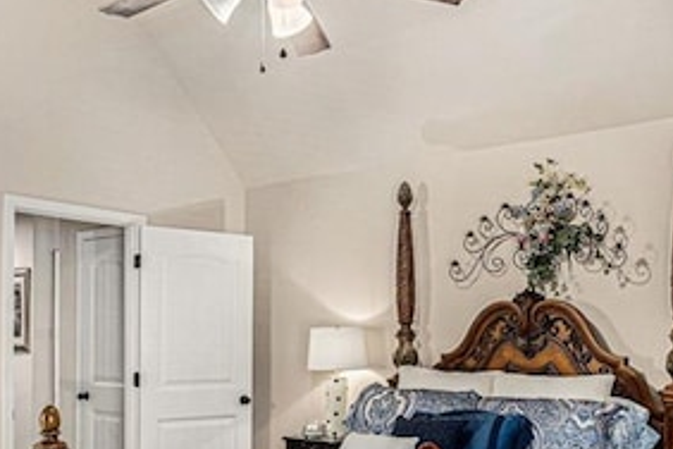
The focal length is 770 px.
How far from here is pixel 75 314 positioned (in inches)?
225

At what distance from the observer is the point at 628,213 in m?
3.90

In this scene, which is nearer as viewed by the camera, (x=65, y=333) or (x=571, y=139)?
(x=571, y=139)

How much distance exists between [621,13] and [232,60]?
2384 mm

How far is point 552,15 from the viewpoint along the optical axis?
3.65 meters

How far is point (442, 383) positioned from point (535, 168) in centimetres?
129

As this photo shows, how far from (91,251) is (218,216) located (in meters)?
0.88

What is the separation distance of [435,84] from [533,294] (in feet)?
4.15

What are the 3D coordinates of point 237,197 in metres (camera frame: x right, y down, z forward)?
(-0.70, -0.17, 5.77)

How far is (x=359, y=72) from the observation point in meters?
4.52

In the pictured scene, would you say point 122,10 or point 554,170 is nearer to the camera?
point 122,10

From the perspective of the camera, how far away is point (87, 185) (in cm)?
486

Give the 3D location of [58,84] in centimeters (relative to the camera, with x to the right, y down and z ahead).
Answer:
(-158, -77, 477)

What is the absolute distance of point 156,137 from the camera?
5.28m

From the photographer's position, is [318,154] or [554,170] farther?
[318,154]

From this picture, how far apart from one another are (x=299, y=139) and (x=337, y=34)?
1.01 m

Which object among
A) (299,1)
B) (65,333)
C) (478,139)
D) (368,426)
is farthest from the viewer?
(65,333)

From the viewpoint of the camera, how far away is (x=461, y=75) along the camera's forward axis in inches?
165

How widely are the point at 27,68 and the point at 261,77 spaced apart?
1.29 m

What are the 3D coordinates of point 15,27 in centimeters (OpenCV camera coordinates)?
(-172, -103, 456)

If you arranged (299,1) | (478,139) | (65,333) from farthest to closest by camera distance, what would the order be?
(65,333), (478,139), (299,1)

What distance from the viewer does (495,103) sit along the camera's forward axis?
13.8ft

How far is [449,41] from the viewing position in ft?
13.3
